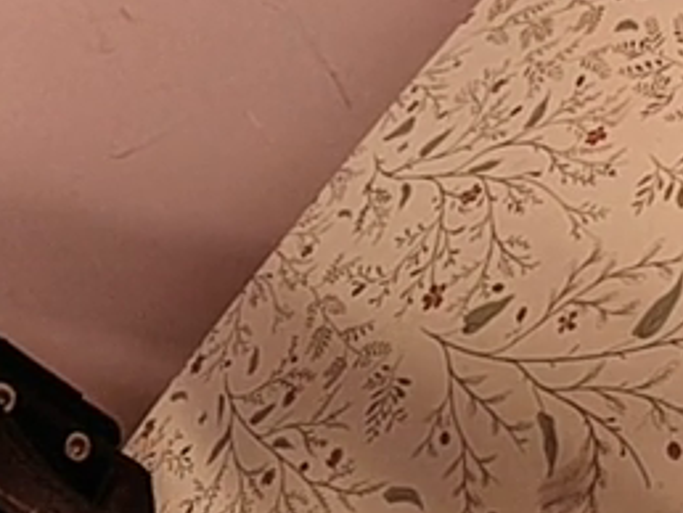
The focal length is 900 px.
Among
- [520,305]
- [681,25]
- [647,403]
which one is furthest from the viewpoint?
[681,25]

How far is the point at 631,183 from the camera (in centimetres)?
42.8

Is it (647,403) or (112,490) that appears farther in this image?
(647,403)

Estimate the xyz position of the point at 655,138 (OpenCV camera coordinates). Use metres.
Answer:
(0.157, -0.059, 0.432)

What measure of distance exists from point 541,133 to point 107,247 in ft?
1.264

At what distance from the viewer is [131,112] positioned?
71.8 cm

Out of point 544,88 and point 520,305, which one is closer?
point 520,305

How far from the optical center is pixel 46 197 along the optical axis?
2.312ft

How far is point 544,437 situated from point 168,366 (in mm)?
470

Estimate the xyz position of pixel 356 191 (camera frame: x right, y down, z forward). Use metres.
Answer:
(0.011, -0.047, 0.652)

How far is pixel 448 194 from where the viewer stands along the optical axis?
1.811 ft

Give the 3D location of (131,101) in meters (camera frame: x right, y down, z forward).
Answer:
(-0.173, -0.123, 0.716)

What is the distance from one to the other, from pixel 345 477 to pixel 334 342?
0.110 metres

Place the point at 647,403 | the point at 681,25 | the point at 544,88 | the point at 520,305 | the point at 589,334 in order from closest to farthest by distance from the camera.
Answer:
1. the point at 647,403
2. the point at 589,334
3. the point at 520,305
4. the point at 681,25
5. the point at 544,88

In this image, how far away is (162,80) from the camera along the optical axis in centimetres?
72.1

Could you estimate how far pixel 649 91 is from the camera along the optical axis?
1.516 feet

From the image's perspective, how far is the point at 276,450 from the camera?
1.706ft

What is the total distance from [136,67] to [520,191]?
362 mm

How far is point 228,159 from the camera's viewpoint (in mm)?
759

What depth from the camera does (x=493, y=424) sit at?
0.399 m

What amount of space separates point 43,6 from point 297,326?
0.325 metres

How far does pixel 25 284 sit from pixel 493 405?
453mm

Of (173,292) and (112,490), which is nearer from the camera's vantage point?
(112,490)
